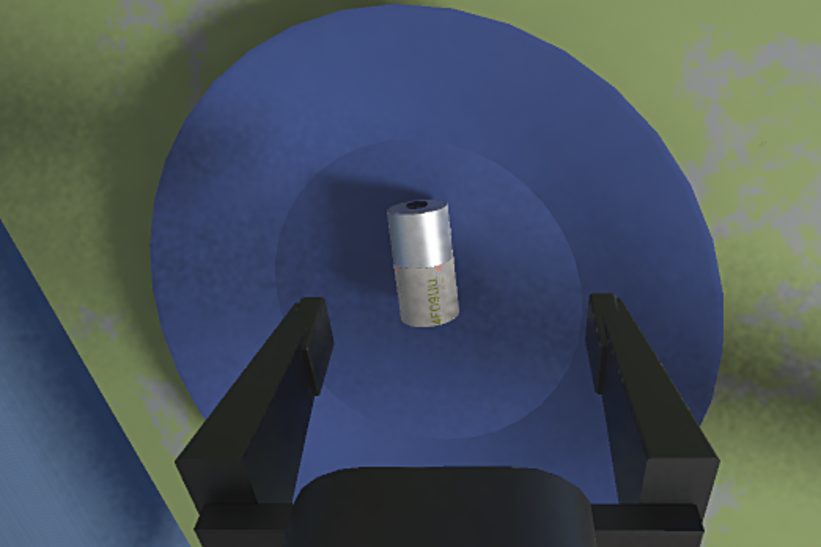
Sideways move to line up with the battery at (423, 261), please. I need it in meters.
left by 0.017 m
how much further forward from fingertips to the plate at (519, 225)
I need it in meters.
around 0.097 m
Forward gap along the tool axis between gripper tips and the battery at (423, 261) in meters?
around 0.078 m
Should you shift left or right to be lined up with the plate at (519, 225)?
right
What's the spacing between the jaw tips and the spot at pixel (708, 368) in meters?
around 0.128 m
